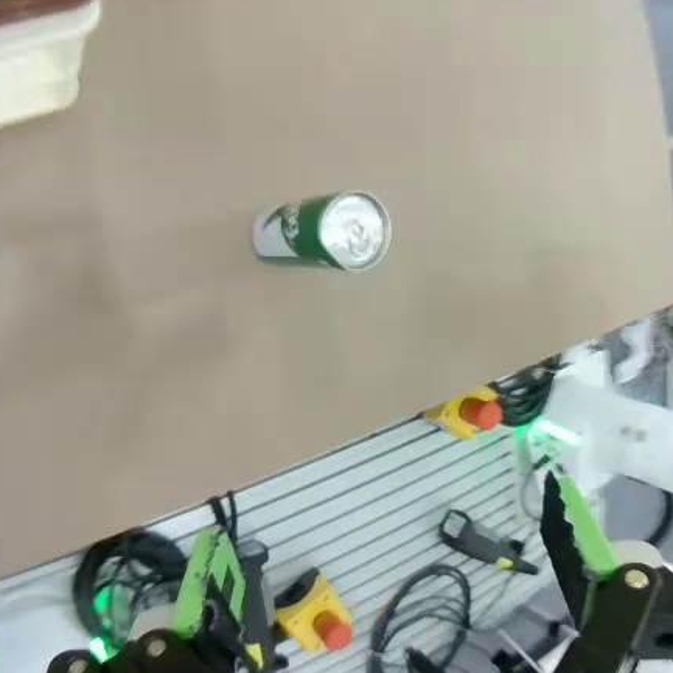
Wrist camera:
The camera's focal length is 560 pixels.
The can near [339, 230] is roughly 4 centimeters across.
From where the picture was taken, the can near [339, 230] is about 35 centimeters away.
